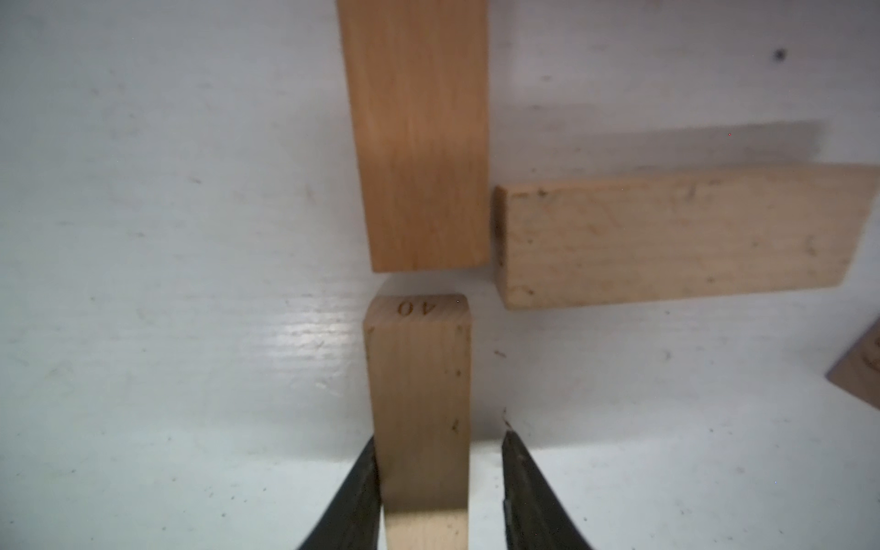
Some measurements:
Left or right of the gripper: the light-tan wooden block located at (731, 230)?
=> right
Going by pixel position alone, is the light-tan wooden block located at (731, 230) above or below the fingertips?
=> above
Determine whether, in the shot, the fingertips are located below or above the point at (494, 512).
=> above
